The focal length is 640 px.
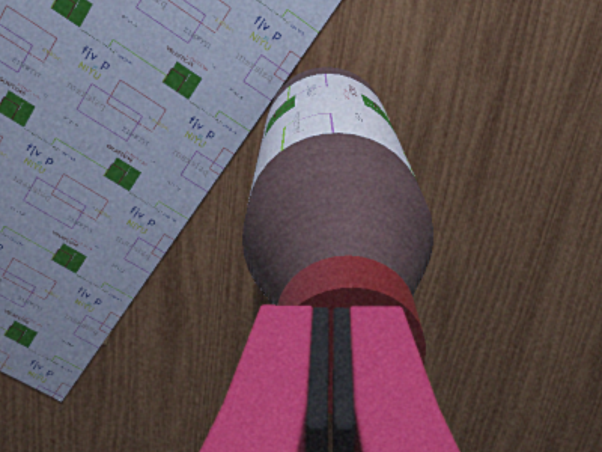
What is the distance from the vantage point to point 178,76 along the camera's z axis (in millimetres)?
265

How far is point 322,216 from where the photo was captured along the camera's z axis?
0.476 ft

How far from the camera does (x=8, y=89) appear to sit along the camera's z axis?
26.8 centimetres

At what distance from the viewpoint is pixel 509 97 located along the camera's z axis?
0.268 m

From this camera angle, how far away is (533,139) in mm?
276

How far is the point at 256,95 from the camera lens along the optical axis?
0.880 ft

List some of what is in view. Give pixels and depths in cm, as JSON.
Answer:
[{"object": "bottle", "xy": [336, 204], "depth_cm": 14.7}]

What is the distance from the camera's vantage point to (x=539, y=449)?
0.349 m

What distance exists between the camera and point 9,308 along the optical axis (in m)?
0.312
